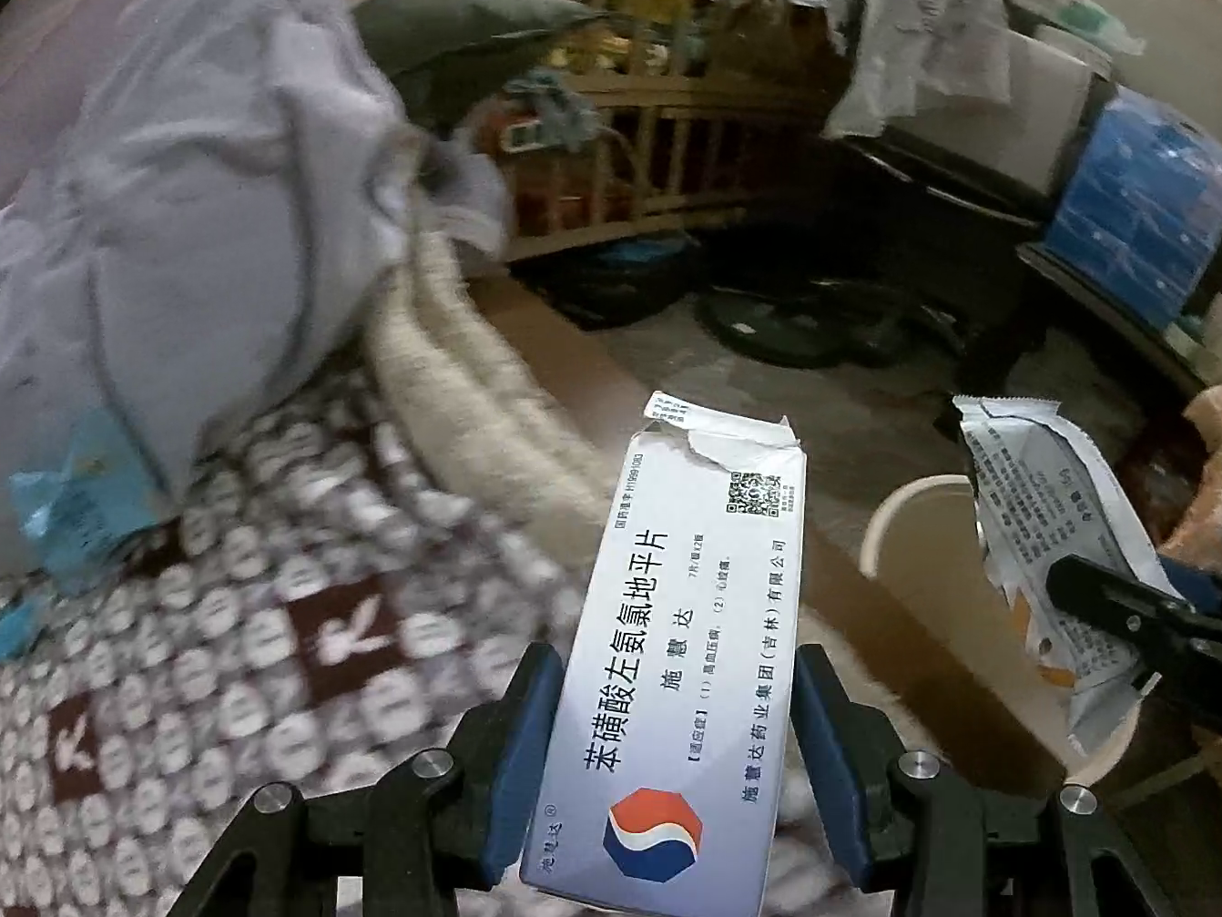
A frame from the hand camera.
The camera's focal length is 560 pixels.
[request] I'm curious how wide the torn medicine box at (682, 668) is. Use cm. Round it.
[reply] 5cm.
